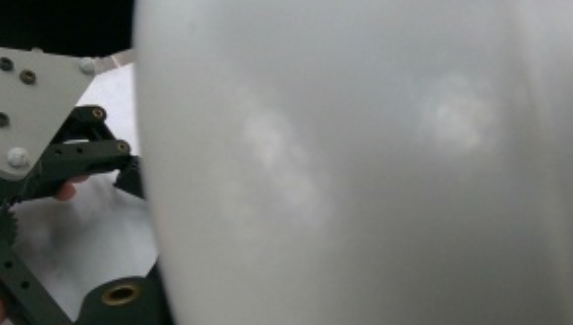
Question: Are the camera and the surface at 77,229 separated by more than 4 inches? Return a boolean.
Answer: True

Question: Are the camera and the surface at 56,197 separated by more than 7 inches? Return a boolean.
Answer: True

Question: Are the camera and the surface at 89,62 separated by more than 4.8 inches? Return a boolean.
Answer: True

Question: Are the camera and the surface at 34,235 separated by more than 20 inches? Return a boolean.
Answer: False

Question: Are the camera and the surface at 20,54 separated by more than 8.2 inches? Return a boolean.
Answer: False

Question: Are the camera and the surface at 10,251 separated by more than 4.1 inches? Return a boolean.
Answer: True

